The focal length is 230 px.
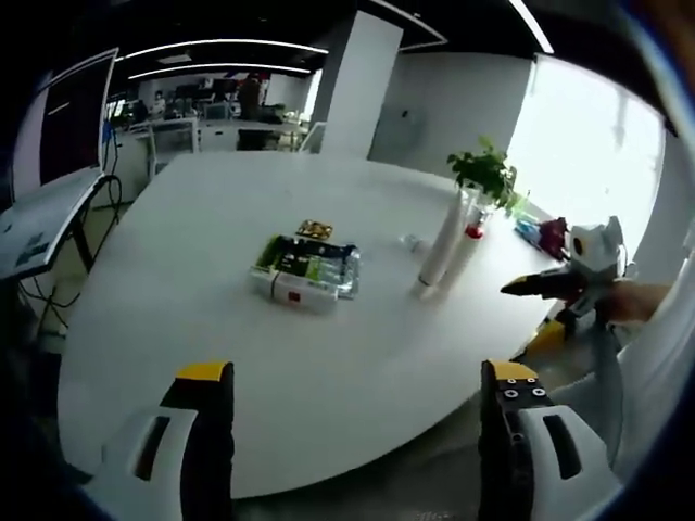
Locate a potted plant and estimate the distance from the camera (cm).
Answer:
(485, 174), 86.6 cm

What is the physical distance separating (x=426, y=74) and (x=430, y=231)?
10.971 ft

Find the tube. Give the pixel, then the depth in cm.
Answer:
(441,248), 30.5 cm

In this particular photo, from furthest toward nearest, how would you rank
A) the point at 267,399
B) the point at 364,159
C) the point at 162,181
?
the point at 364,159, the point at 162,181, the point at 267,399

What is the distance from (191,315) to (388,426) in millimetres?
257

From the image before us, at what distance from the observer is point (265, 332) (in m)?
0.245

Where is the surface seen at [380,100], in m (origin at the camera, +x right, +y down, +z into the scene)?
(0.371, -2.117, 2.496)

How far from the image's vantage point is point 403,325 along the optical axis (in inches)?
12.04

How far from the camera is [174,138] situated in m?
1.195

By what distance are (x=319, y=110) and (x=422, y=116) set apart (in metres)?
1.436

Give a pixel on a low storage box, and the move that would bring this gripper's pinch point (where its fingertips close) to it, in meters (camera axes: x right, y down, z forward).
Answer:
[305, 268], offset (-0.069, -0.038, 0.225)

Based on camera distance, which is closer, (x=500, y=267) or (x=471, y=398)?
(x=471, y=398)

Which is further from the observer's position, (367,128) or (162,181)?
(367,128)

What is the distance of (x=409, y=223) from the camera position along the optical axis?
610 mm

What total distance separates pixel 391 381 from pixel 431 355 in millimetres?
72

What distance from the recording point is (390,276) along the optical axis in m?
0.391

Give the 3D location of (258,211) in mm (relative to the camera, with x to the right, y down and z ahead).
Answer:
(-207, -110, 473)

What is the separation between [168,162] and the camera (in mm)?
1314

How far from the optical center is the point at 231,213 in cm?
44.1

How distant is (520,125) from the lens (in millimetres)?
1691
